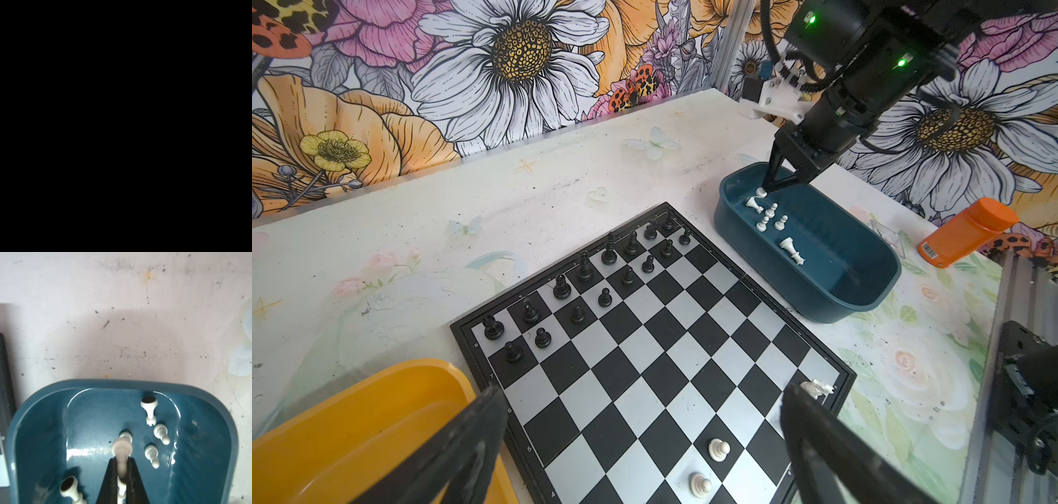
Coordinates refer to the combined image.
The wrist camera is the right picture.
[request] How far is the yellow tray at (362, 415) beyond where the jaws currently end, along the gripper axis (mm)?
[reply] About 84 mm, forward only.
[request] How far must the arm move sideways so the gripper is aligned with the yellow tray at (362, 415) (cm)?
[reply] Maybe 22.1 cm to the left.
